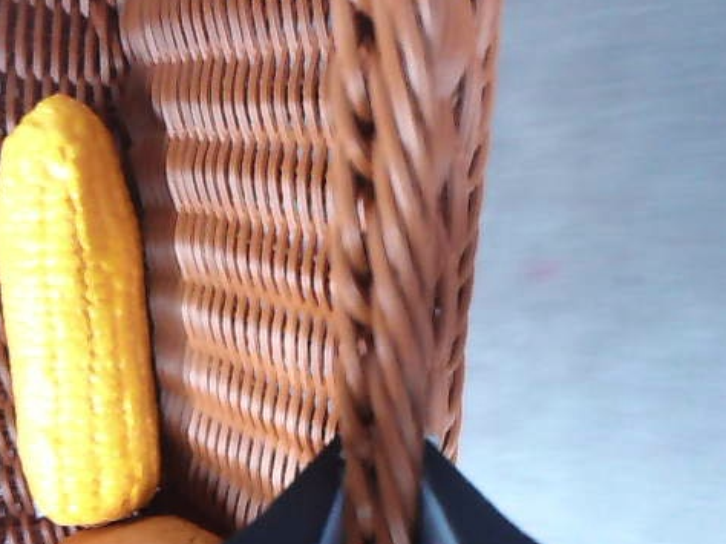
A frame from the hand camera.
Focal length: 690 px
Query: Is it false that the long bright-yellow corn cob sits right of the photo's centre?
Result: yes
Query: For someone facing the lens head-on, which arm, right or left, could reach the long bright-yellow corn cob without crossing their body?
Result: right
